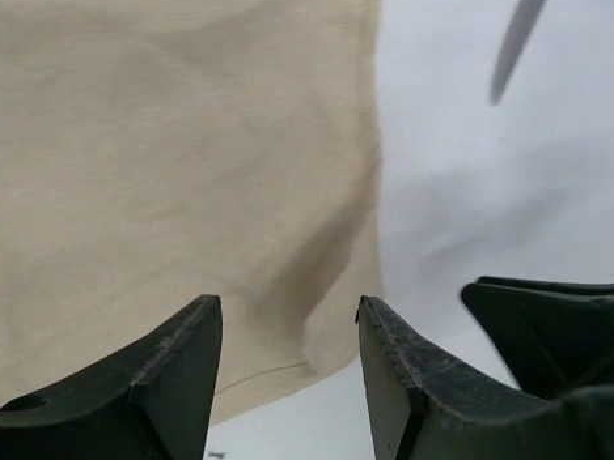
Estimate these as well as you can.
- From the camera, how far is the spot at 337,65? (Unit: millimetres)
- 289 millimetres
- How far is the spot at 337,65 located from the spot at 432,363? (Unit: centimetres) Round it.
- 23 centimetres
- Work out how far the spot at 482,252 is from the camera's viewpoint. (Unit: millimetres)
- 394 millimetres
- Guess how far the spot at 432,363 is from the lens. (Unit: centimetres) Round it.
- 9 centimetres
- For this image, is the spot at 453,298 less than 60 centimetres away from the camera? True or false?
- True
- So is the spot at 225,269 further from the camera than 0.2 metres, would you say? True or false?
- True
